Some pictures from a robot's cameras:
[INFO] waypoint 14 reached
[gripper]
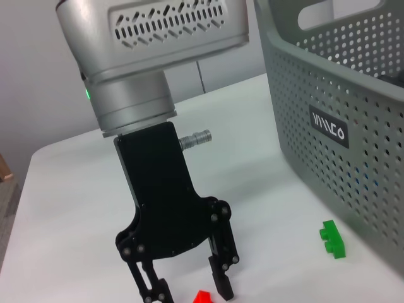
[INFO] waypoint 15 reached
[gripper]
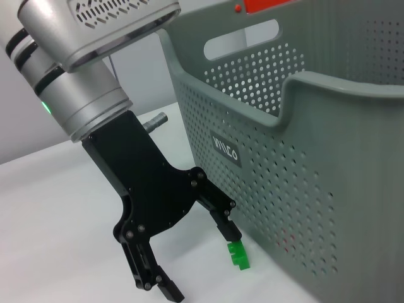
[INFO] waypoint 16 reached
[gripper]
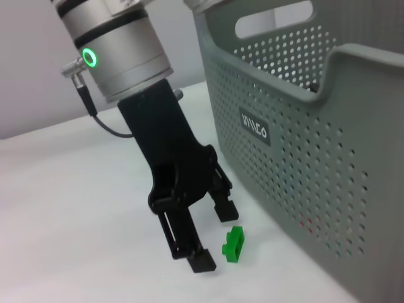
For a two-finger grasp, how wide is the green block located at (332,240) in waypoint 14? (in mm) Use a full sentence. To fit around the green block located at (332,240) in waypoint 14, the fingers should spread 15 mm.
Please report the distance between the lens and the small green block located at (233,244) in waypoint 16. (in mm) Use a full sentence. The z-distance from the camera to the small green block located at (233,244) in waypoint 16 is 338 mm.
